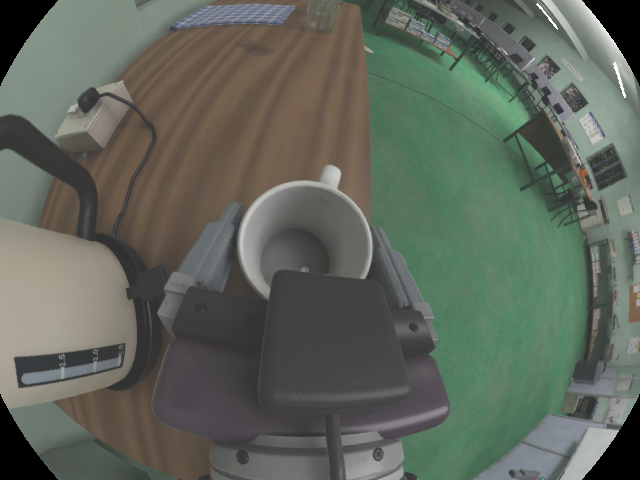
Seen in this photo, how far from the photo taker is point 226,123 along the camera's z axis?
0.769 feet

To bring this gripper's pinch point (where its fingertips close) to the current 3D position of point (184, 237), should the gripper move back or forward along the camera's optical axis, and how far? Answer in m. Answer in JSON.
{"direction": "forward", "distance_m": 0.036}

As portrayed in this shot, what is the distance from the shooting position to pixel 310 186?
0.427 feet

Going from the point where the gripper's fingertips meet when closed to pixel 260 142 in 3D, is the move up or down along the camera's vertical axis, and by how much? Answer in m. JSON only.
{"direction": "up", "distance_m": 0.112}

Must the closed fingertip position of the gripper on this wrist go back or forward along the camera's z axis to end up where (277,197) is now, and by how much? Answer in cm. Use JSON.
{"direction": "back", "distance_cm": 2.5}

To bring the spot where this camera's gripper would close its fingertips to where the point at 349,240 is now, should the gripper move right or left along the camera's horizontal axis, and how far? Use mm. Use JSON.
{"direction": "right", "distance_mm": 33}

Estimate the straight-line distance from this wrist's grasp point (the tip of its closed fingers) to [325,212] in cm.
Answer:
2.0

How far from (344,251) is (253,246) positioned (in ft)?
0.23

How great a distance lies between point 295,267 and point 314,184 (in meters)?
0.10

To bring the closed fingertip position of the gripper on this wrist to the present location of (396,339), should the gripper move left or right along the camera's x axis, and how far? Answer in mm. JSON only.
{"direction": "right", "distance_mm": 29}

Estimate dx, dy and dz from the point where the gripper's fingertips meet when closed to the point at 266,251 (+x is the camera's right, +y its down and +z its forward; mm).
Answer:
(-40, 19, 44)

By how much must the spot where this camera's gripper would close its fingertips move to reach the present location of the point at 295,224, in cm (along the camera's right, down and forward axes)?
(-1.2, -0.7, 4.2)

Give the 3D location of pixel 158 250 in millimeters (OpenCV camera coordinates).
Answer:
(-173, 11, 184)

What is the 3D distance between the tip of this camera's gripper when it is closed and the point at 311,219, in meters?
0.03

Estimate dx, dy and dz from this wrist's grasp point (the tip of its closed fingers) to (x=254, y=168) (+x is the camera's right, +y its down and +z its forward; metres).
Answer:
(-0.063, -0.074, 0.069)

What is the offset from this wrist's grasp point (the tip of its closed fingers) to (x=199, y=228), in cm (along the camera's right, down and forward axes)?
(-11.5, -0.5, 4.2)

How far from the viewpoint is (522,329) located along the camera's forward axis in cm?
119.7

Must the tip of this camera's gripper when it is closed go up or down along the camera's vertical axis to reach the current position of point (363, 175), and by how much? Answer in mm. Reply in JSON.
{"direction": "up", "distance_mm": 72}

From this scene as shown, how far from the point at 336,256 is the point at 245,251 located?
0.09 metres

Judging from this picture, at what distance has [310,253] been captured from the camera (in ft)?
0.69
